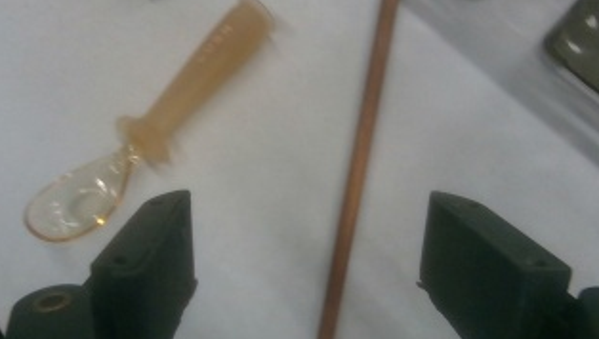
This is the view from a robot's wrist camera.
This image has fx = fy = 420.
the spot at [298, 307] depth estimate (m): 0.154
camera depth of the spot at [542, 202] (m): 0.166
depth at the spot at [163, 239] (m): 0.077
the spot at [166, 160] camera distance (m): 0.170
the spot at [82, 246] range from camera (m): 0.160
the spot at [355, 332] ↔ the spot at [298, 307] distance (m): 0.023
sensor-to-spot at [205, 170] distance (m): 0.170
